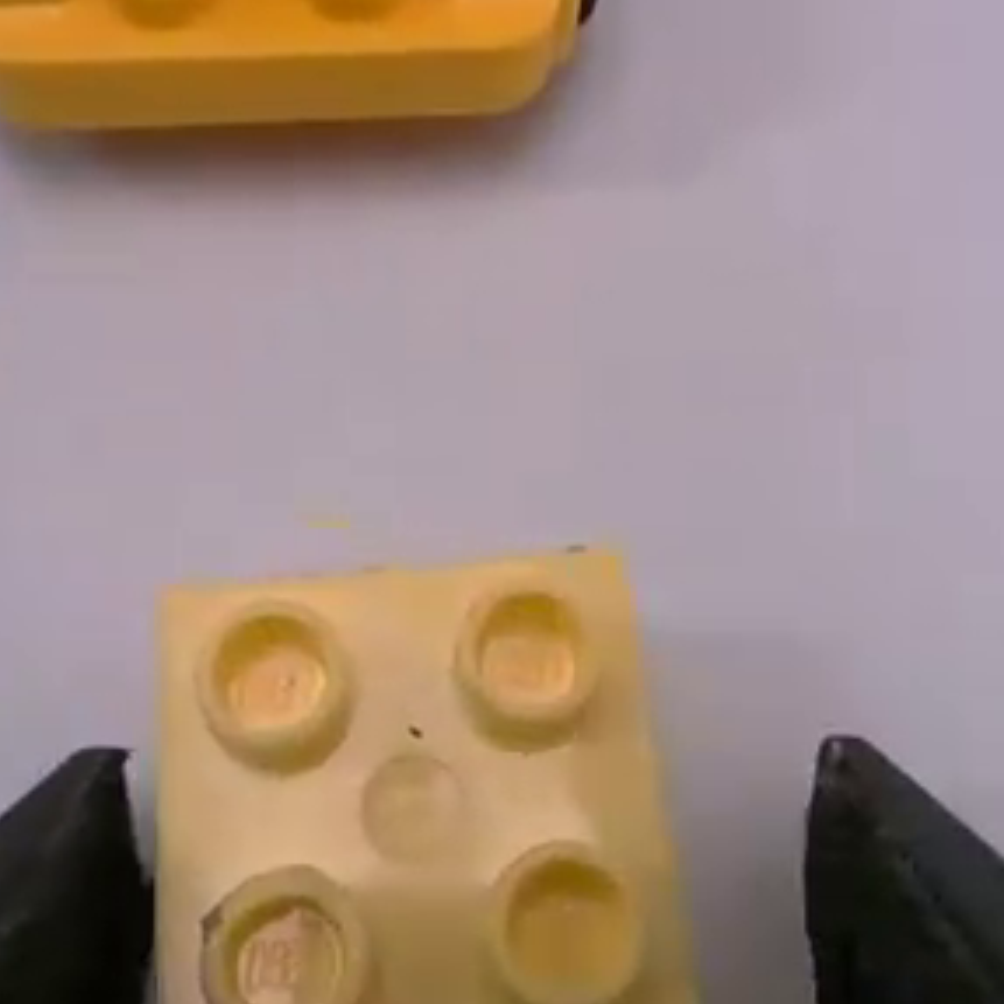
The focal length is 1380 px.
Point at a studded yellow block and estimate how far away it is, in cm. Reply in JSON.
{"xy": [418, 879], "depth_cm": 8.1}
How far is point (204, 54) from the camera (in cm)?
11.3
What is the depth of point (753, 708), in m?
0.109
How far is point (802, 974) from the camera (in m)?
0.099
